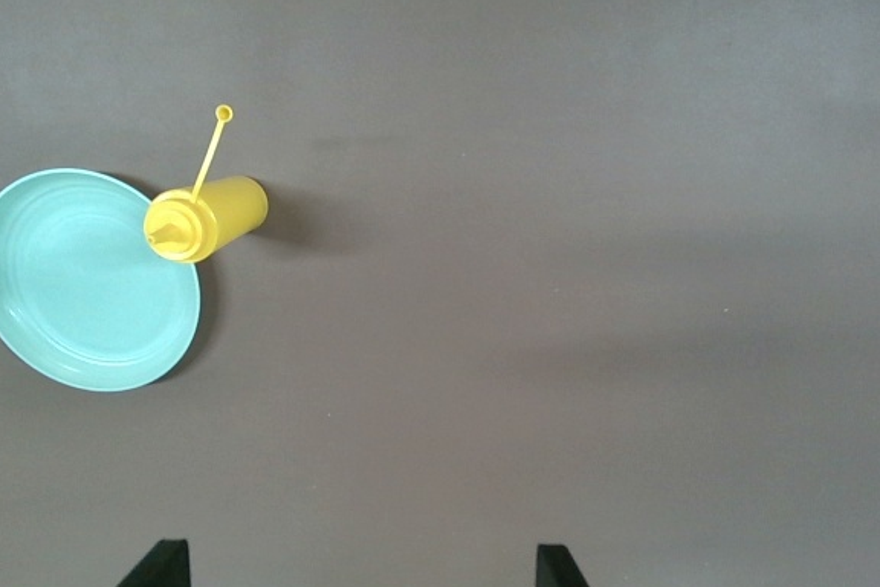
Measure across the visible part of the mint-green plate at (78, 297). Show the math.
Actual size ≈ 19.8 cm
Edge pixels: (15, 183), (150, 381)
Apparent size = √((150 - 15)² + (381 - 183)²) = 240 px
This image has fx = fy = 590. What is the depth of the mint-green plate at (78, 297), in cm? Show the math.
Distance from the camera = focal length · actual size / apparent size = 590 · 19.8 / 240 = 48.7 cm
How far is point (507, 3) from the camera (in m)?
0.452
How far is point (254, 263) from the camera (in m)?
0.525
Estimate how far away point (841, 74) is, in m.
0.465
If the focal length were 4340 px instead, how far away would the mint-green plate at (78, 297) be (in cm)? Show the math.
Distance from the camera = focal length · actual size / apparent size = 4340 · 19.8 / 240 = 358.1 cm
